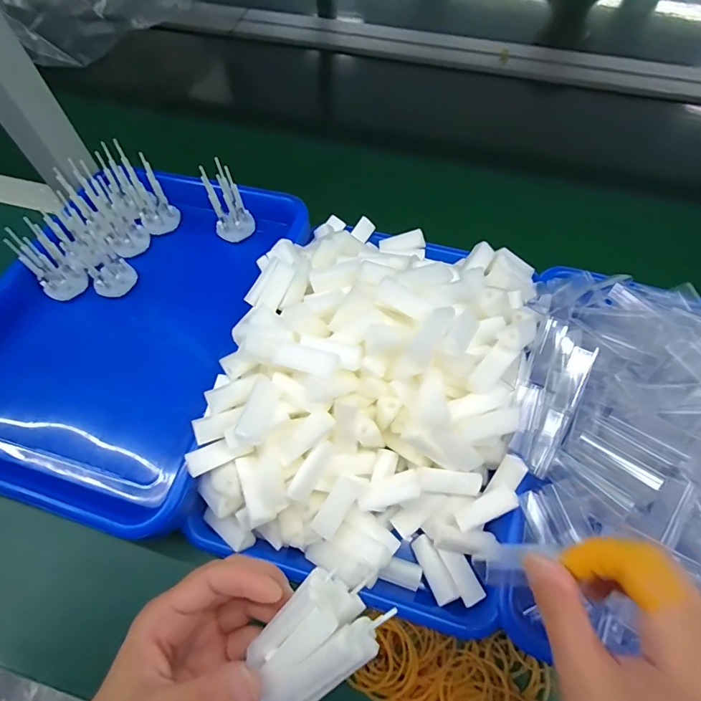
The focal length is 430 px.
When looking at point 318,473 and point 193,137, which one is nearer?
point 318,473

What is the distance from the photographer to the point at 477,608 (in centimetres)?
29.8

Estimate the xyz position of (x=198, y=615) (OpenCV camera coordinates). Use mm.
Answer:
(-85, 148, 238)

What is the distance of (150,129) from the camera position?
3.199ft

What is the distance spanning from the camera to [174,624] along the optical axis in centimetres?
23.1

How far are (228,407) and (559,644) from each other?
238 mm

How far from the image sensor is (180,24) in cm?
78.2

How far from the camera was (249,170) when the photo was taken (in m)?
1.330

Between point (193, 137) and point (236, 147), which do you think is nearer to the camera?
point (193, 137)

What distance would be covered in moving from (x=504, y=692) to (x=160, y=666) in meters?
0.222

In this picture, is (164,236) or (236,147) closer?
(164,236)

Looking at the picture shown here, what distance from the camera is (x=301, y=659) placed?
20.3cm

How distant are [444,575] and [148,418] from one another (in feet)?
1.261

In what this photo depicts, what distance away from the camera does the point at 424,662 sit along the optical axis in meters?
0.290

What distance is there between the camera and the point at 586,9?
4.429 feet

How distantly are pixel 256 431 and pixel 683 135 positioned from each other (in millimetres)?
2188

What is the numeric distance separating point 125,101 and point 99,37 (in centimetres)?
18.9

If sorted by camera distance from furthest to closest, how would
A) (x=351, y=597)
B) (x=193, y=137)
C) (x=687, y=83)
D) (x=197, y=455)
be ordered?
(x=687, y=83), (x=193, y=137), (x=197, y=455), (x=351, y=597)

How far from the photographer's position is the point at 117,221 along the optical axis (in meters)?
0.433

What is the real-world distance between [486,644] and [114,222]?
0.492 metres

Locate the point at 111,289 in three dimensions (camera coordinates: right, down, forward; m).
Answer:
(-0.228, -0.059, 0.406)

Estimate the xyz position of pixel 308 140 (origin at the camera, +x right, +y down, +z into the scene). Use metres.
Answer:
(-0.138, -0.691, 1.401)

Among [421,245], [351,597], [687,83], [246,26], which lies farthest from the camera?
[687,83]
